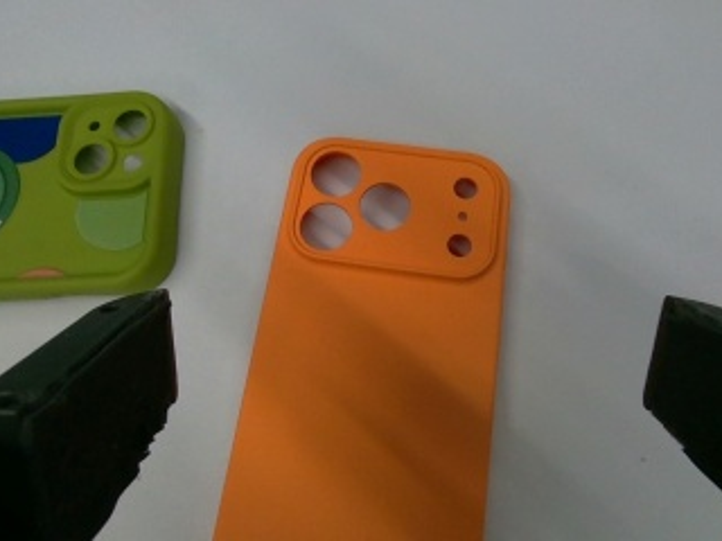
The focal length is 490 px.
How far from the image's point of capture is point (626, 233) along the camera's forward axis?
0.167 meters

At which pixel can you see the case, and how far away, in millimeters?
(380, 373), 148 millimeters

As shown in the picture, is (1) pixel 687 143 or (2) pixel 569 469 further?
(1) pixel 687 143

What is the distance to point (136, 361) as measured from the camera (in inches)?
2.88

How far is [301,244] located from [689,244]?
0.428ft

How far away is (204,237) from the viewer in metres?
0.176

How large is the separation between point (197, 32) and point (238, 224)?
0.293 ft

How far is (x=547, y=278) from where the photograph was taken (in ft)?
0.539

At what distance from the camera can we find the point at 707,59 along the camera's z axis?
0.184 m

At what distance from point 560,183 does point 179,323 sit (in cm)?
14.2

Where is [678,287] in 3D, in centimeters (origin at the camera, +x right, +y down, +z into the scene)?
(10.4, 0.6, 16.1)

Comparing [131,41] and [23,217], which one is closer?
[23,217]

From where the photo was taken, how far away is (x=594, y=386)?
153 millimetres

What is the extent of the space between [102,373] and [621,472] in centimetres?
14.6

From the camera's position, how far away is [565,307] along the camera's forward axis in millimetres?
161

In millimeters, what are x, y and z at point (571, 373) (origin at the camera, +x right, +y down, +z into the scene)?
(67, 33, 155)

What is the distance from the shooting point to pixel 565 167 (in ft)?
0.575

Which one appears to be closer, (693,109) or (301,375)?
(301,375)
